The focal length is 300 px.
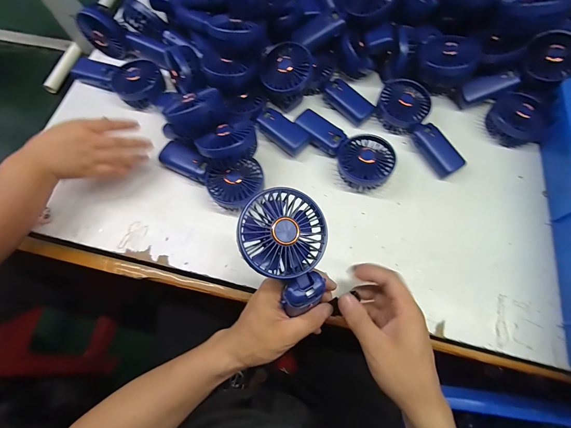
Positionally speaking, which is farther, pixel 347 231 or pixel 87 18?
pixel 87 18

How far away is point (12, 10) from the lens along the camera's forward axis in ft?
2.713

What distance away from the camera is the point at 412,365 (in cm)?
26.9

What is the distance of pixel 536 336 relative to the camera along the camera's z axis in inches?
15.66

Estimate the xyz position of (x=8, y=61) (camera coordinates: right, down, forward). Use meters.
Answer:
(-0.574, -0.315, 0.612)

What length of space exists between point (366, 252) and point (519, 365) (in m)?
0.244

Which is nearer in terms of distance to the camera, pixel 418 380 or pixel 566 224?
pixel 418 380

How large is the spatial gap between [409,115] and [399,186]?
0.398 feet

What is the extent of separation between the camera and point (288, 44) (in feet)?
1.600

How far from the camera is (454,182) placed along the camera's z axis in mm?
488

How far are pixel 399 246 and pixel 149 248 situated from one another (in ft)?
1.243

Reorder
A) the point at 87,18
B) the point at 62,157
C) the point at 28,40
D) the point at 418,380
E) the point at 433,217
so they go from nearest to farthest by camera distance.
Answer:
1. the point at 418,380
2. the point at 62,157
3. the point at 433,217
4. the point at 87,18
5. the point at 28,40

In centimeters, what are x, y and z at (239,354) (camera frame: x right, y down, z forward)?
(-4.7, 14.3, 30.1)

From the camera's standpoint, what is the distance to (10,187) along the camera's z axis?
15.27 inches

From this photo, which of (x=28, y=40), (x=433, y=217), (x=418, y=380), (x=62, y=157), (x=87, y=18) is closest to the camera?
(x=418, y=380)

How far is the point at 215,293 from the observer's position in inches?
18.15

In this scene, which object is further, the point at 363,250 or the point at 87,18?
the point at 87,18

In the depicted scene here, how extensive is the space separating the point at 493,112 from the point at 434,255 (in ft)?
0.882

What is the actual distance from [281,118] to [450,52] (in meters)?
0.285

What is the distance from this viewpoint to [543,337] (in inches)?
15.66

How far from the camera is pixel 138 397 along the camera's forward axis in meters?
0.324

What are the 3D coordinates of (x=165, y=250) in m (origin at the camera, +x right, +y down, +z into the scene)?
(-0.182, 0.055, 0.449)

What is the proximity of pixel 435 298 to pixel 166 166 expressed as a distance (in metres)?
0.458
